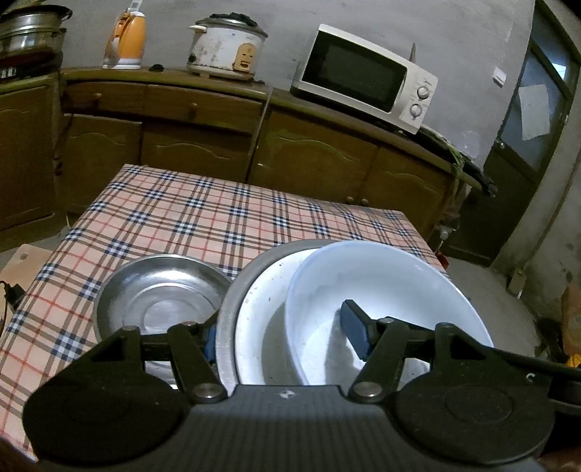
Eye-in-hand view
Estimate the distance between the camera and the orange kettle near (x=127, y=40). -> 0.614 metres
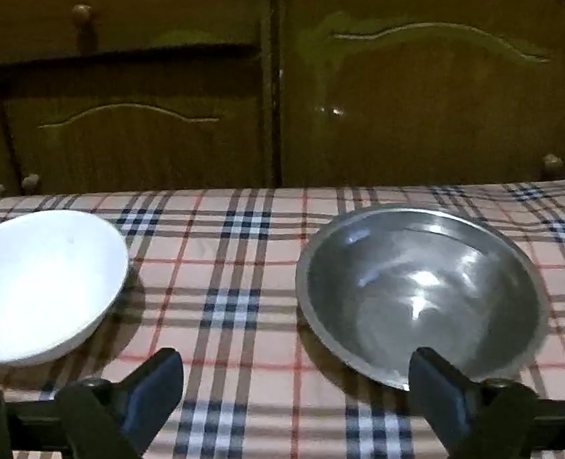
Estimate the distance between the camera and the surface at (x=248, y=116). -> 0.603 metres
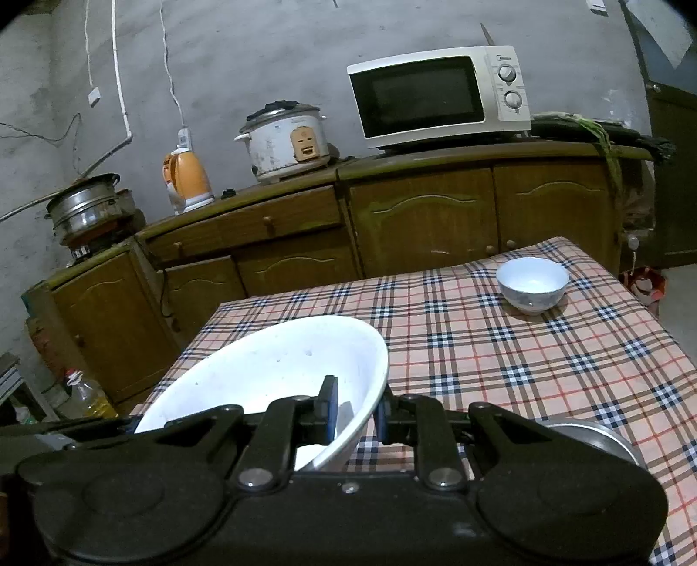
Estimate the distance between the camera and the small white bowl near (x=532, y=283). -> 0.518 metres
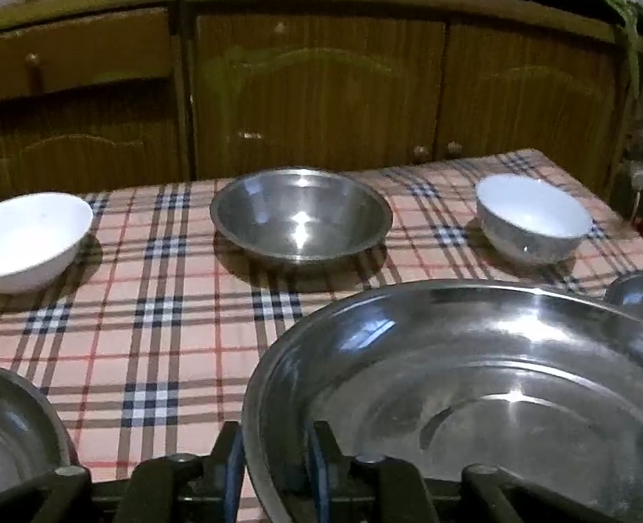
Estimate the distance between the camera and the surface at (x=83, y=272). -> 0.461 metres
